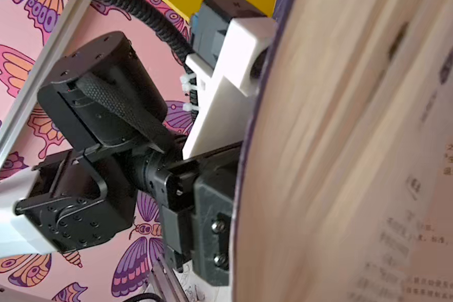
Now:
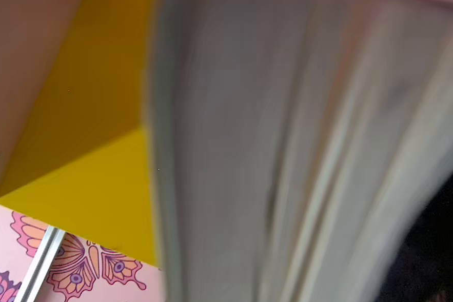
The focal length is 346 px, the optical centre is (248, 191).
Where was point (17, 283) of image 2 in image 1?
out of view
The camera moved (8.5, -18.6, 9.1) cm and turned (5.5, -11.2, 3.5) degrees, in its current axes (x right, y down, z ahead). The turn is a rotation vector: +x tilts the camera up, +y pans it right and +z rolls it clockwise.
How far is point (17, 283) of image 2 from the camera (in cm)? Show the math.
In image 1: out of view, so can't triangulate
Estimated depth: about 64.0 cm
